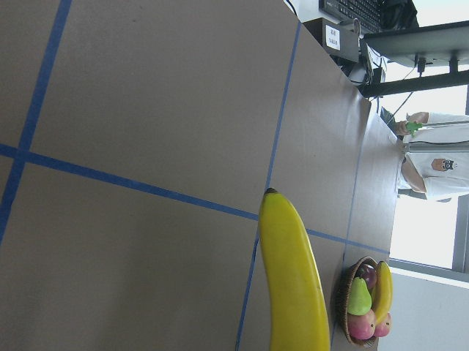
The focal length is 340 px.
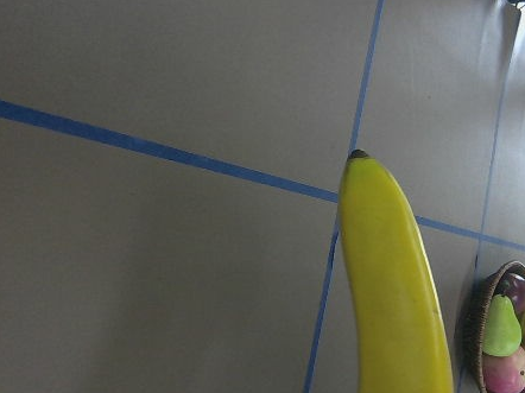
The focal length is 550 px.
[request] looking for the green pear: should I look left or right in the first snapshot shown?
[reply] Right
